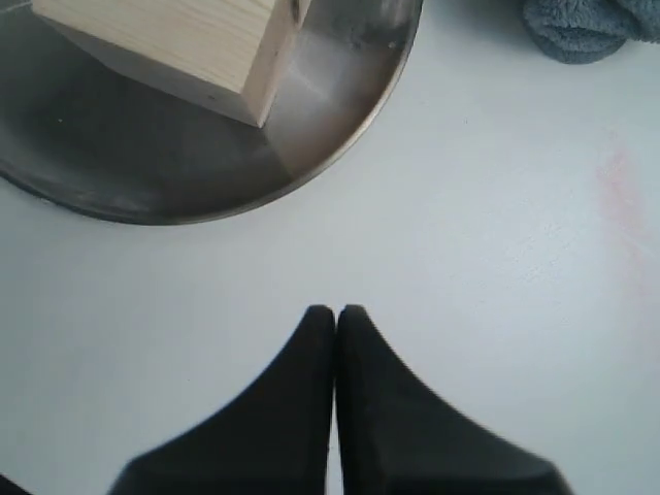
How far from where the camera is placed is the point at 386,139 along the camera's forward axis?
10.66 inches

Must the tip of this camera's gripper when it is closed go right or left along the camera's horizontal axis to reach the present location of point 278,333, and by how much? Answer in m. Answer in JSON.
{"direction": "left", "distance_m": 0.028}

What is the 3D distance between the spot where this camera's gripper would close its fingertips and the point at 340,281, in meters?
0.15

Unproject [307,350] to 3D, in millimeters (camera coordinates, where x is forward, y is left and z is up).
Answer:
(93, 4, -22)

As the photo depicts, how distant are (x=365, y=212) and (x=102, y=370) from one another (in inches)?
6.26

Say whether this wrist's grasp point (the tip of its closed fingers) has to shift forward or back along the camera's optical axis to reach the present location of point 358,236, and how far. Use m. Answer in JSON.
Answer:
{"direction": "forward", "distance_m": 0.150}

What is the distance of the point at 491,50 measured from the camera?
273mm

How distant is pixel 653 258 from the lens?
275 millimetres

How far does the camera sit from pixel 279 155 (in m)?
0.26

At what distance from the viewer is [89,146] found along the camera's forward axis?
0.26 meters

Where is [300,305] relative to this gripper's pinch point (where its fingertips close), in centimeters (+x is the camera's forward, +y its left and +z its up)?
(14.8, 1.7, -0.8)

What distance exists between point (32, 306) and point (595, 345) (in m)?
0.30

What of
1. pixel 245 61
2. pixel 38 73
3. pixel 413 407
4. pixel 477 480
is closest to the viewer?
pixel 477 480

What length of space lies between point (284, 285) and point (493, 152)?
0.434ft

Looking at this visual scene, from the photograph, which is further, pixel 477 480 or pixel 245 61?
pixel 245 61

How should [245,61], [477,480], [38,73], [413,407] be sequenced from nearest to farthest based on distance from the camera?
[477,480], [413,407], [245,61], [38,73]

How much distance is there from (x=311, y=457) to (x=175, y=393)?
230mm

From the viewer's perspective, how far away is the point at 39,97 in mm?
261

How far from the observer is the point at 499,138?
0.27 m

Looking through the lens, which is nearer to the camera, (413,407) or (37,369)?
(413,407)

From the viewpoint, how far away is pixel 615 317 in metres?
0.28

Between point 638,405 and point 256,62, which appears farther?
point 638,405

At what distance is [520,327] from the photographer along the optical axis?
27.3 centimetres

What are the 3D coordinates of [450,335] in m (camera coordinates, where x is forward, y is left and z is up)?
(0.271, -0.064, -0.058)

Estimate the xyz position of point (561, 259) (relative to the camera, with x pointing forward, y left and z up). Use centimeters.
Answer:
(27.4, -12.4, -1.7)

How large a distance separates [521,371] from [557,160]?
0.12 metres

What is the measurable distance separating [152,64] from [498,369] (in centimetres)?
22.4
